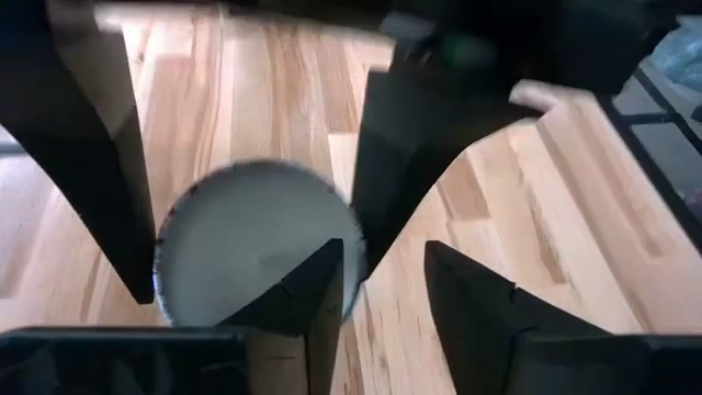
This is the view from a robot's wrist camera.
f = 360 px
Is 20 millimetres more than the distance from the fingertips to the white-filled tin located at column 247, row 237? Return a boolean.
false
